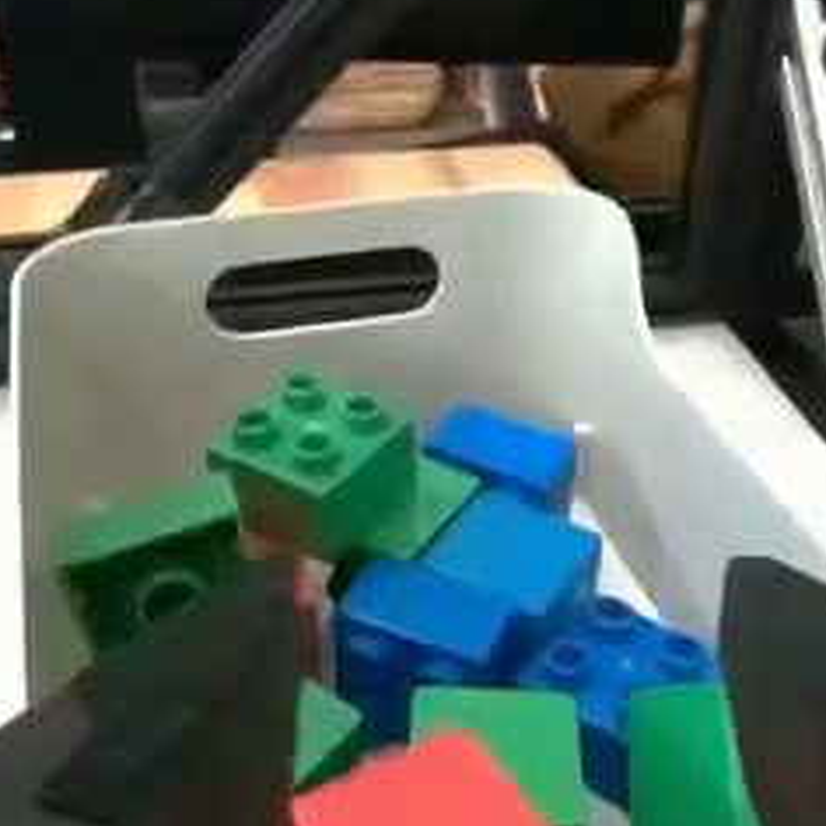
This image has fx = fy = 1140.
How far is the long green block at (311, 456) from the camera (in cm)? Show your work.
True size ≈ 3.6 cm
Edge pixels: (262, 402), (376, 526)
Apparent size = sqrt((376 - 262)^2 + (526 - 402)^2) = 168 px
Distance = focal length * true size / apparent size = 1140 * 3.6 / 168 = 24.4 cm
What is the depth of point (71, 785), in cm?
6.3
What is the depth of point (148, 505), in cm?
21.6
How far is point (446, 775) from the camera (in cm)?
17.1
